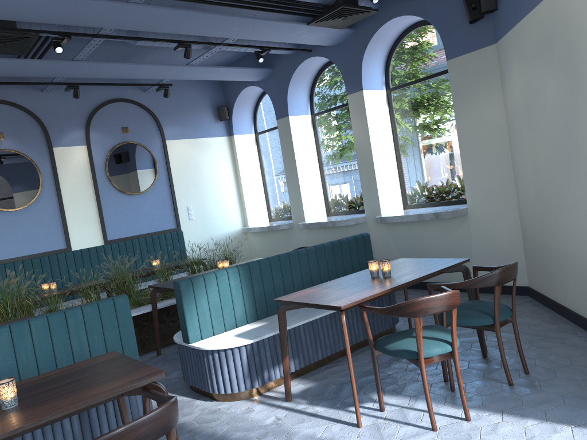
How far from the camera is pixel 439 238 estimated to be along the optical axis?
20.3ft

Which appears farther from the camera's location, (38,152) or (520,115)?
(38,152)

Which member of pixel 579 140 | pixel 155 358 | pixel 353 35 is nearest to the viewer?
pixel 579 140

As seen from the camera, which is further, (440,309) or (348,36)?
(348,36)

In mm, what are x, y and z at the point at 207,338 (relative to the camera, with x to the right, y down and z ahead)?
(-687, 942, 4046)

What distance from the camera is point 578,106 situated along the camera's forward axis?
147 inches

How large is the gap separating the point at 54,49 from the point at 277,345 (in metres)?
3.74

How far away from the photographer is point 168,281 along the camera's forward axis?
215 inches

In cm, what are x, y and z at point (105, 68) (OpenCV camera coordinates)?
(-239, -193, 646)

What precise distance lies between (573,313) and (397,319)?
59.5 inches

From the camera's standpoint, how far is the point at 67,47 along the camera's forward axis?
6.88 metres

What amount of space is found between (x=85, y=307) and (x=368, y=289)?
1.94 m

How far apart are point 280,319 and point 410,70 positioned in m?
4.42

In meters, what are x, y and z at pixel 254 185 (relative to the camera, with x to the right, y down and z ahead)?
(-0.72, -0.64, 9.47)

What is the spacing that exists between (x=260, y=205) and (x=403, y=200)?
3.24m

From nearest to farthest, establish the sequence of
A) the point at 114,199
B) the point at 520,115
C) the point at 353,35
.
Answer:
the point at 520,115, the point at 353,35, the point at 114,199

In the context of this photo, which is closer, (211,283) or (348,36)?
(211,283)

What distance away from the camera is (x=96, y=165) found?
778cm

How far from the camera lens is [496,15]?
5.15m

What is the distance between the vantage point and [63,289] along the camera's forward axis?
6285mm

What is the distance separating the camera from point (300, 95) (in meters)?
8.10

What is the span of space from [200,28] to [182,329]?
328 cm

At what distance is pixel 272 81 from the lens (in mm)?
8172
